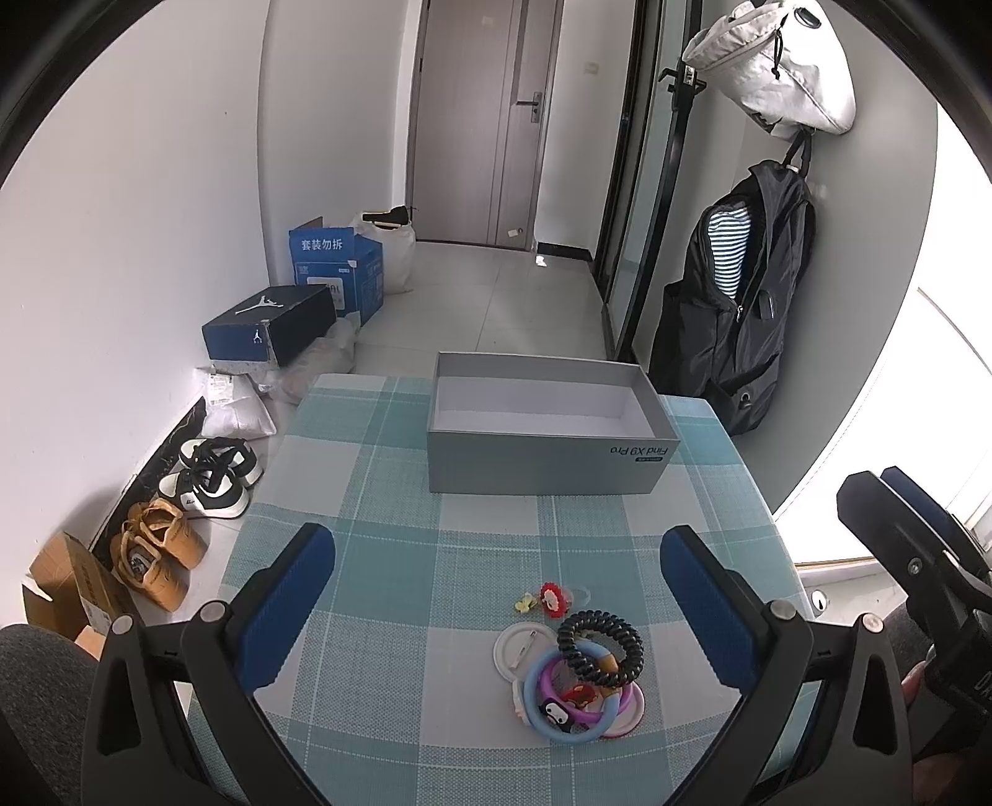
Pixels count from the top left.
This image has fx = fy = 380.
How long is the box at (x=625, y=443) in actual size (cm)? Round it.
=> ~20 centimeters
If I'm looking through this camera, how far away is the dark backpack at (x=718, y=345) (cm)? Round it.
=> ~47 centimeters
